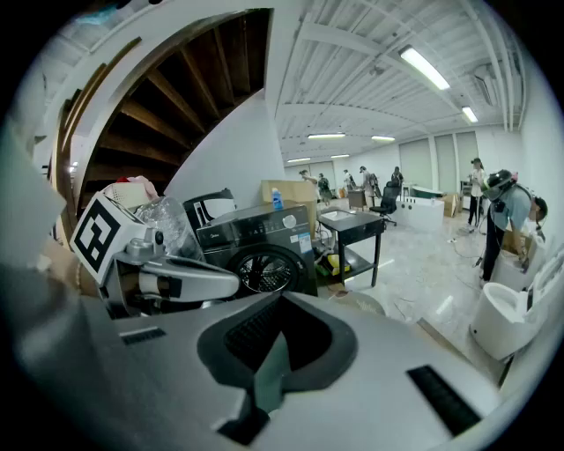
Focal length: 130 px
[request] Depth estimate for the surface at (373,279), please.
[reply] Roughly 1319 millimeters
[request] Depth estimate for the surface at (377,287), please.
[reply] Roughly 1312 millimeters
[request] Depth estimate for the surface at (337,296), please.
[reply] Roughly 720 millimeters
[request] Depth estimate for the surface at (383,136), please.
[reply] Roughly 3466 millimeters
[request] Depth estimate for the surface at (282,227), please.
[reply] Roughly 641 millimeters
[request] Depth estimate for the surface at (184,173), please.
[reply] Roughly 1455 millimeters
